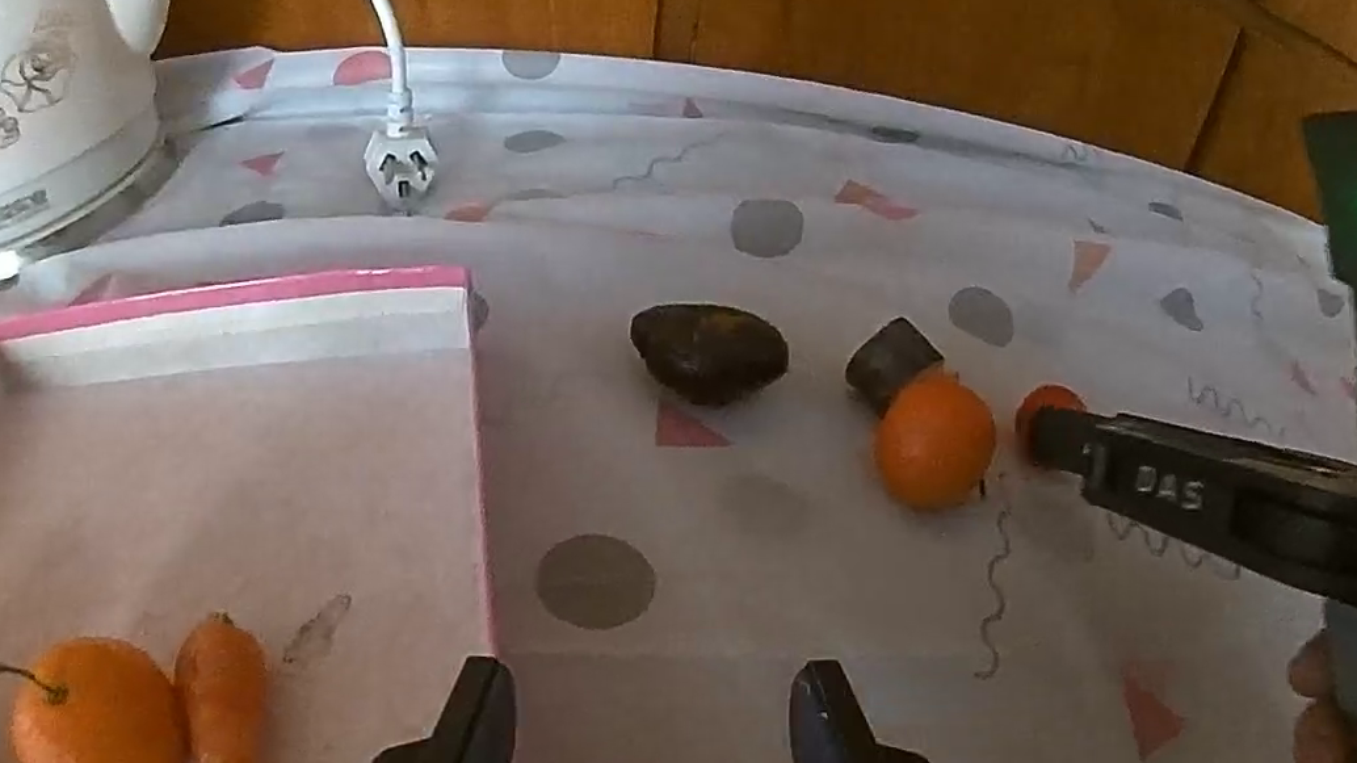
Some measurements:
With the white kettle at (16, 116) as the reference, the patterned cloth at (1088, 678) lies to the right in the picture.
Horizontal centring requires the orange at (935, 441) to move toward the left.
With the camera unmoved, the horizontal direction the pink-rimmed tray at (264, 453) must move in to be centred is right.
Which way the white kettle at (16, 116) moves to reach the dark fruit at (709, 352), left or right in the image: right.
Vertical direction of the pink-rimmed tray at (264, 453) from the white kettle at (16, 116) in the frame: down
